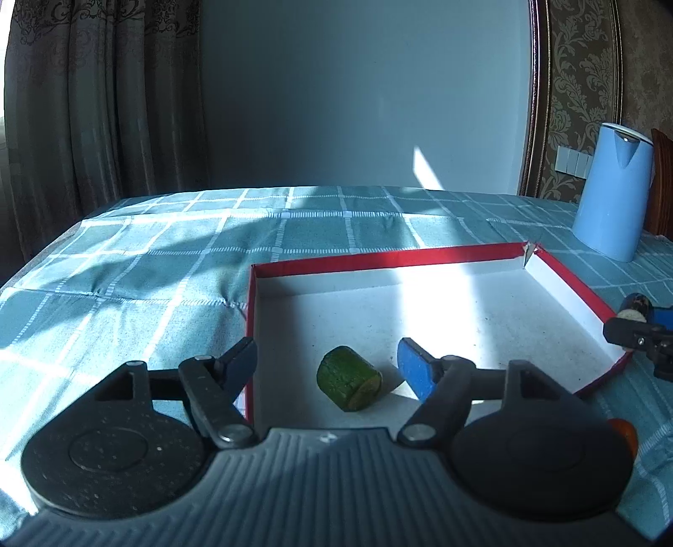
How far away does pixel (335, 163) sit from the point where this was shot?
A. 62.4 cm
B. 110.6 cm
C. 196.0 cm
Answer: B. 110.6 cm
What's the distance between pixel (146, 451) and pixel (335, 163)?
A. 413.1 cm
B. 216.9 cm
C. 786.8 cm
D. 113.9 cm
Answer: D. 113.9 cm
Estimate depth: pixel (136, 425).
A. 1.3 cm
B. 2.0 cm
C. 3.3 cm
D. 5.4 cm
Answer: D. 5.4 cm
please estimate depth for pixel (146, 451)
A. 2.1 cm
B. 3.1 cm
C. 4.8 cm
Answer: C. 4.8 cm
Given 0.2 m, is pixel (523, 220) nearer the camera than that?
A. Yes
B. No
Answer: B. No
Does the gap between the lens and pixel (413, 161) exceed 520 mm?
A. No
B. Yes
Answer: B. Yes
